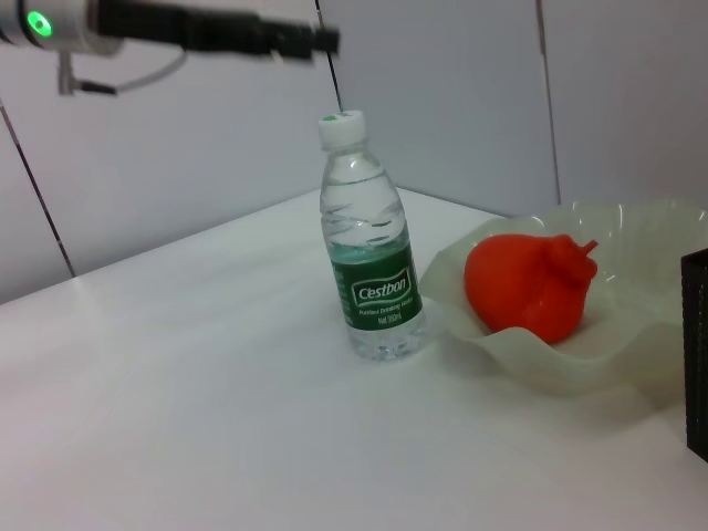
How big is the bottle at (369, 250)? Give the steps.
Actual span ~ 17.8 cm
Edge pixels: (340, 114), (393, 358)
Span in the image = sqrt((393 - 340)**2 + (358 - 114)**2) = 250 px
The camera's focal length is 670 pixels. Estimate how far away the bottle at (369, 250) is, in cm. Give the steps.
Distance from the camera = focal length * actual span / span in the image = 670 * 17.8 / 250 = 47.7 cm
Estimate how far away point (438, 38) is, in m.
0.681
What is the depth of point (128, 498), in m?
0.411
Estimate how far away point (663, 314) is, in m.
0.464
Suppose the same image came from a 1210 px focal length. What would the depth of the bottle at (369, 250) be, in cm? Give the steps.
Distance from the camera = focal length * actual span / span in the image = 1210 * 17.8 / 250 = 86.2 cm
